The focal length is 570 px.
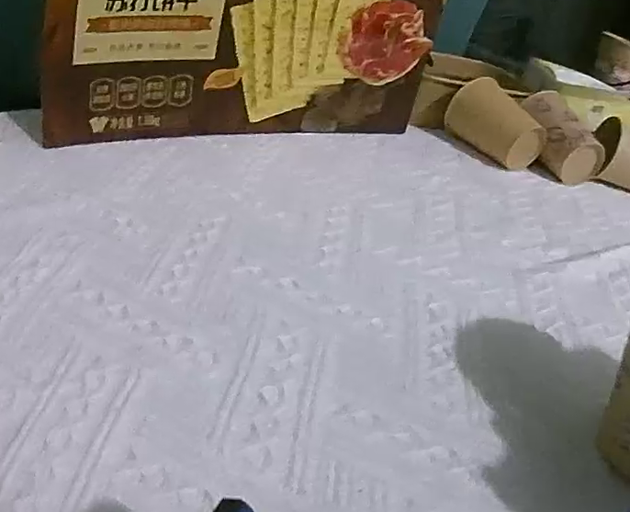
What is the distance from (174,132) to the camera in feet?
1.454

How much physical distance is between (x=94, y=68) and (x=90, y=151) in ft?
0.205

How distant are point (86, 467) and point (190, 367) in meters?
0.068

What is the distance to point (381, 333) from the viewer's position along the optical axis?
0.929 ft

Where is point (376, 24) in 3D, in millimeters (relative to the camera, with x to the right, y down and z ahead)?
(43, -200, 457)

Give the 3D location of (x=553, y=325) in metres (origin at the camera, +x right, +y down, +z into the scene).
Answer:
(0.142, 0.040, 0.315)

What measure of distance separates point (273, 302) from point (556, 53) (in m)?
1.304

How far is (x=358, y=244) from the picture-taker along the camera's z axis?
0.351m

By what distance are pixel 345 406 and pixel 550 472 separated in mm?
97

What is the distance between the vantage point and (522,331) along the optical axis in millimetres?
304

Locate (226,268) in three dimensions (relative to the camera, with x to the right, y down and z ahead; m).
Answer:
(-0.049, 0.006, 0.308)

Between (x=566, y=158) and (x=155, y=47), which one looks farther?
(x=566, y=158)

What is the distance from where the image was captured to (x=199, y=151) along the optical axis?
1.410 feet

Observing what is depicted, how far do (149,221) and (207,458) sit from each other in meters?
0.174

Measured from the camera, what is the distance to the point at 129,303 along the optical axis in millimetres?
271

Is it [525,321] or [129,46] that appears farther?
[129,46]

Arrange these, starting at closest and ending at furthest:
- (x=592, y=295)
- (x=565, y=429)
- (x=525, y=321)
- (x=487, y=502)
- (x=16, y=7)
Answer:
(x=487, y=502) → (x=565, y=429) → (x=525, y=321) → (x=592, y=295) → (x=16, y=7)

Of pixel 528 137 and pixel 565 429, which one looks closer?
pixel 565 429

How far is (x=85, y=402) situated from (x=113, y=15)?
0.284 metres

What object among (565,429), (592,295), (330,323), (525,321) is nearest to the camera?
(565,429)

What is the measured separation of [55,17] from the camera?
1.153 ft

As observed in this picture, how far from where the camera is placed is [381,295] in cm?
31.0

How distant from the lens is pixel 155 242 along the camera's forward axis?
31.8 cm
